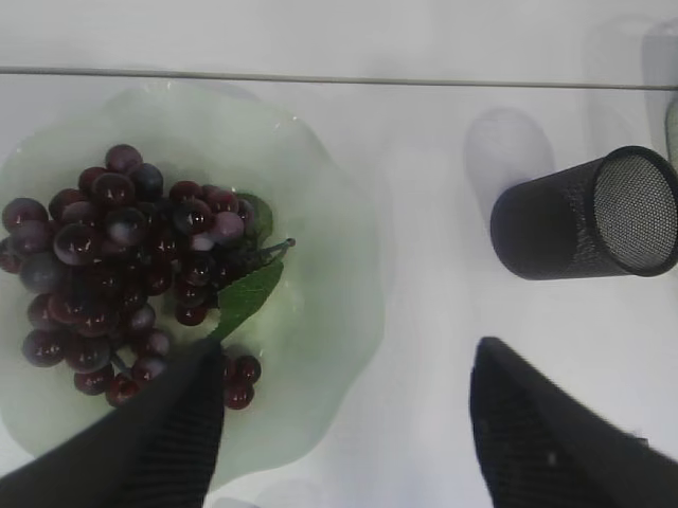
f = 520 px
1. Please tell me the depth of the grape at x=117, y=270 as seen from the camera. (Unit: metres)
I'd estimate 0.251 metres.
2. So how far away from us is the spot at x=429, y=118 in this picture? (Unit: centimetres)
Looks like 40.5 centimetres.
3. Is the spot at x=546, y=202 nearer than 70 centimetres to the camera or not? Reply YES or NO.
YES.
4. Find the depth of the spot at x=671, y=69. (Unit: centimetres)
50.3 centimetres or so.
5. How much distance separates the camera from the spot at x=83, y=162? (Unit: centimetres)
28.9 centimetres, roughly.
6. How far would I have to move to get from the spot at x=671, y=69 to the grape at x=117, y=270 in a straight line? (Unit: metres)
Just about 0.523 metres.
